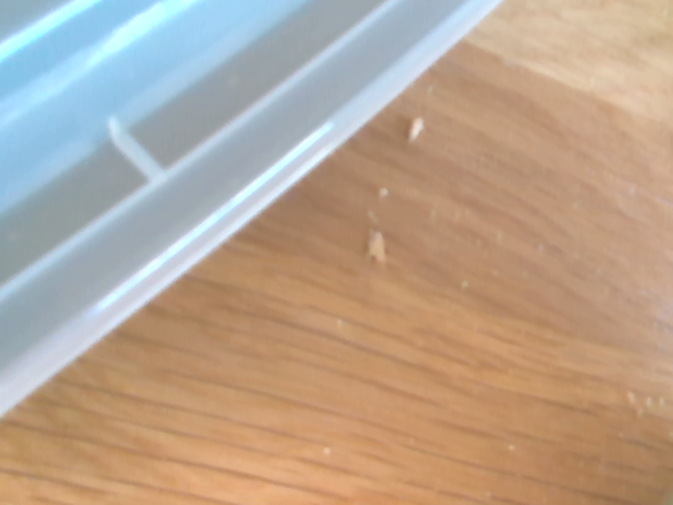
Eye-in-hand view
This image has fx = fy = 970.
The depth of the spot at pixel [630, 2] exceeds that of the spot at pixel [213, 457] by 5.3 centimetres.
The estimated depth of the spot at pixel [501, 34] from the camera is 18.1 centimetres.
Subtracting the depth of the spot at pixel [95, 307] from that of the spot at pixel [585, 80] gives 9.6 centimetres.
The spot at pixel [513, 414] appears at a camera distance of 16.5 centimetres.
